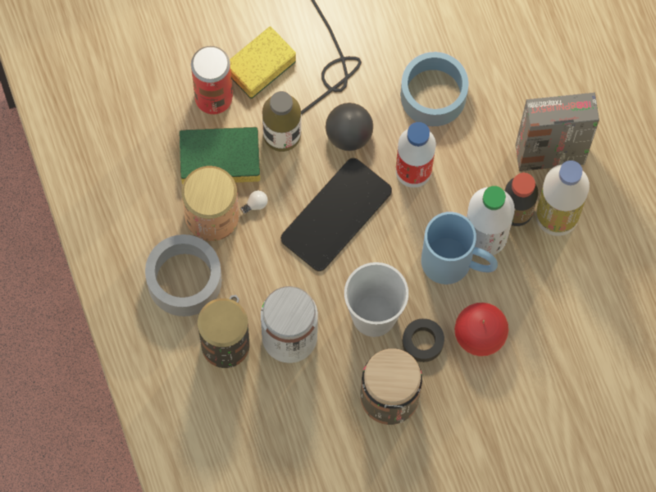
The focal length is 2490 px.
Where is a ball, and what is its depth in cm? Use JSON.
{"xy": [349, 126], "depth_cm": 340.2}
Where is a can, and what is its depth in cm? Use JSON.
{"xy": [211, 79], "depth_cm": 334.8}
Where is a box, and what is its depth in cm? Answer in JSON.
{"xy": [556, 130], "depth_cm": 330.5}
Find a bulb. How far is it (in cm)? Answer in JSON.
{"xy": [255, 202], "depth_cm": 341.2}
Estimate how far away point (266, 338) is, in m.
3.297
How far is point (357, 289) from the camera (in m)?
3.347
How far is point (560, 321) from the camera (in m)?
3.391
